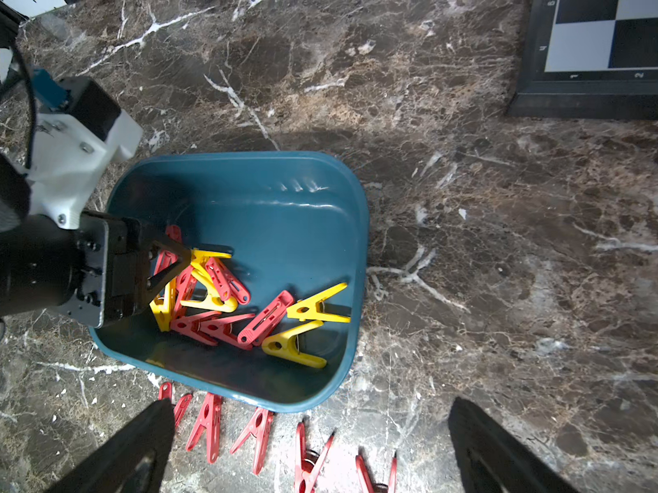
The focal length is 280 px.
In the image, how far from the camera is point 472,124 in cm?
23.8

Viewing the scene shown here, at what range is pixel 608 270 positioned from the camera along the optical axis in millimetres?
199

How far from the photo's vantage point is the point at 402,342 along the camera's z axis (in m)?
0.223

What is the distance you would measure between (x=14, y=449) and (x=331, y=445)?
0.416 metres

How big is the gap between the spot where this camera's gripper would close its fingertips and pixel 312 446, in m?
0.167

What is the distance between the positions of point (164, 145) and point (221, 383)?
28.0 cm

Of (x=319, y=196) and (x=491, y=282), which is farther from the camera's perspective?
(x=319, y=196)

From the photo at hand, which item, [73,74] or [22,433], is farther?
[73,74]

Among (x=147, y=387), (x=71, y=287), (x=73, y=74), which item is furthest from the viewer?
(x=73, y=74)

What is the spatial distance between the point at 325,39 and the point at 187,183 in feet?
0.648

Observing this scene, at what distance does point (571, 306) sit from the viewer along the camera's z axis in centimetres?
20.0

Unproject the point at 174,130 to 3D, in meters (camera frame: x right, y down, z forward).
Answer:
(-0.189, -0.132, 0.328)

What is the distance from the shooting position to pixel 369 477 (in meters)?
0.211

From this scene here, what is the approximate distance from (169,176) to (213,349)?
0.156 metres

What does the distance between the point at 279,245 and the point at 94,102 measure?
16.4 cm

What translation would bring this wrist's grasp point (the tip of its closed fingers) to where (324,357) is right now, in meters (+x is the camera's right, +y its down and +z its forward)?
(0.002, 0.033, 0.135)

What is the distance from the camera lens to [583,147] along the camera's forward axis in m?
0.215

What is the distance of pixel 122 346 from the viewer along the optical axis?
220 millimetres

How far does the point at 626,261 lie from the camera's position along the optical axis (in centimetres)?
19.7

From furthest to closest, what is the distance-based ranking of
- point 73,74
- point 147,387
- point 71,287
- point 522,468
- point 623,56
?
point 73,74, point 147,387, point 623,56, point 71,287, point 522,468

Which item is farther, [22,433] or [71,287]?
[22,433]

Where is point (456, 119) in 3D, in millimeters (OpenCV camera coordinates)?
(105, -99, 243)

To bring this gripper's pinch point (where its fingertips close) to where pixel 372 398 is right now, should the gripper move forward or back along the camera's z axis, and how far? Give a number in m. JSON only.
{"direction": "forward", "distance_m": 0.127}

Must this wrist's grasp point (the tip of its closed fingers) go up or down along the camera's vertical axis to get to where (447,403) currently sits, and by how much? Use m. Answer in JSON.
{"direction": "down", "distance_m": 0.055}

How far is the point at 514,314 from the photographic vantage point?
0.680 ft

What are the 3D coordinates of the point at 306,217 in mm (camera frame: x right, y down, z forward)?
(-22, -25, 258)

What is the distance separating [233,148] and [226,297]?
153 millimetres
